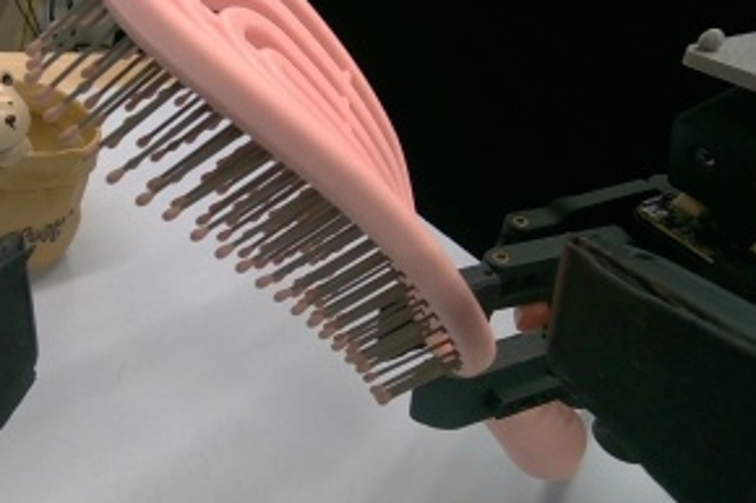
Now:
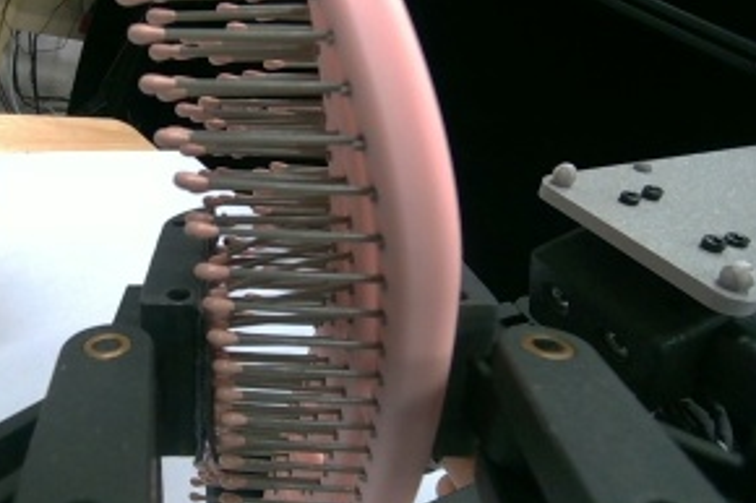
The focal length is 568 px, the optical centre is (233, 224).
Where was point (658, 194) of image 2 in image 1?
out of view
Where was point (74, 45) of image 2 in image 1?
out of view
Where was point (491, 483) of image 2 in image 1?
on the gripper
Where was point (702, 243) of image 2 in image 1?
out of view
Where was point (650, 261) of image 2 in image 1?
out of view
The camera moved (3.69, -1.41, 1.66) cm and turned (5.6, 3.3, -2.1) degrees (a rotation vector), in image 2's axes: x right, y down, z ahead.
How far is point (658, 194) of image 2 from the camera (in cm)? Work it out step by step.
Same point in image 1: out of view, so can't triangulate
Depth by eye ≈ 13.6 cm
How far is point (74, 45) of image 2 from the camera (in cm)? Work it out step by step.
Same point in image 1: out of view, so can't triangulate
Depth by eye ≈ 173.6 cm
